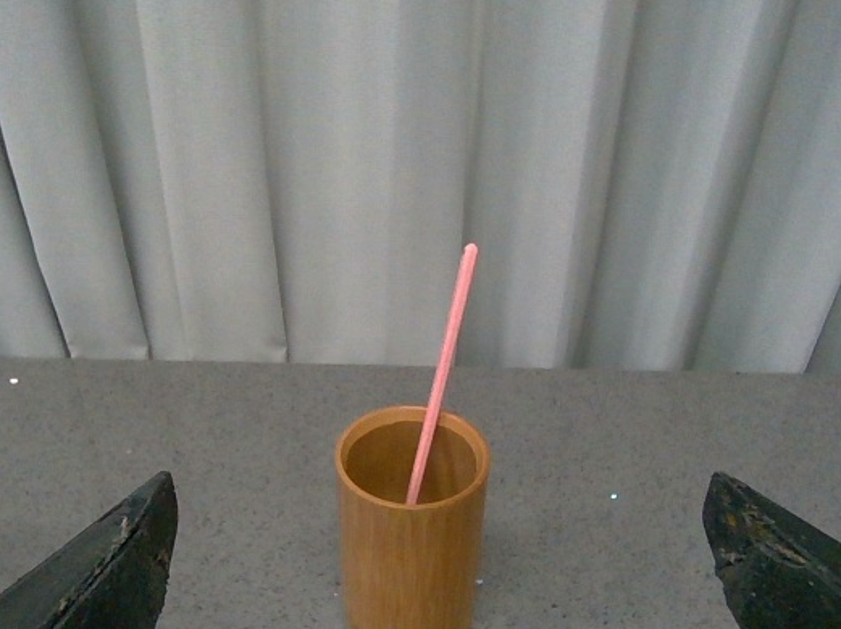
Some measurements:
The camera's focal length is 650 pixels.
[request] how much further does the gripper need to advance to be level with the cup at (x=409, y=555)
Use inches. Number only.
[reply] 6
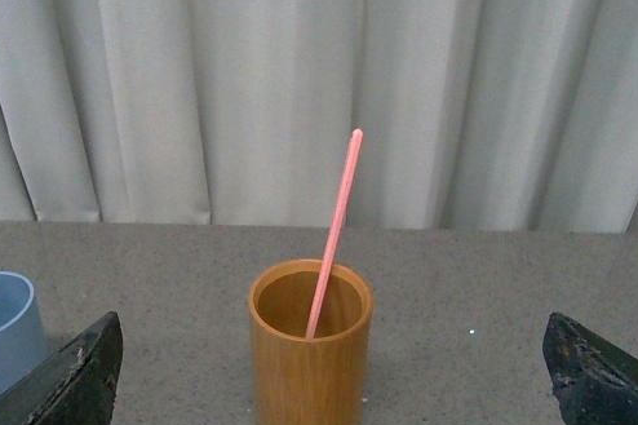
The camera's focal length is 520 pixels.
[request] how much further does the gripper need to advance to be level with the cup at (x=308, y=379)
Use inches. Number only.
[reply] 6
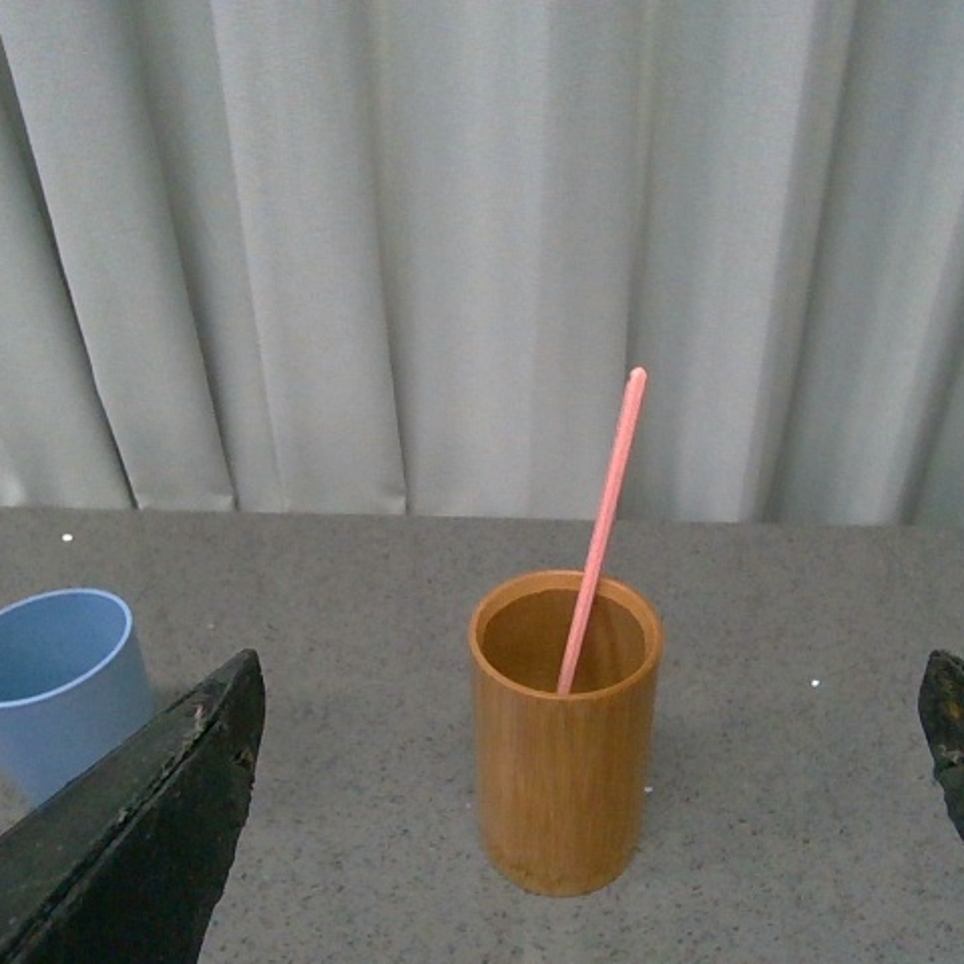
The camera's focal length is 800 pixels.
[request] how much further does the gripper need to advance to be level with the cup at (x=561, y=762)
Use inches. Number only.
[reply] 6
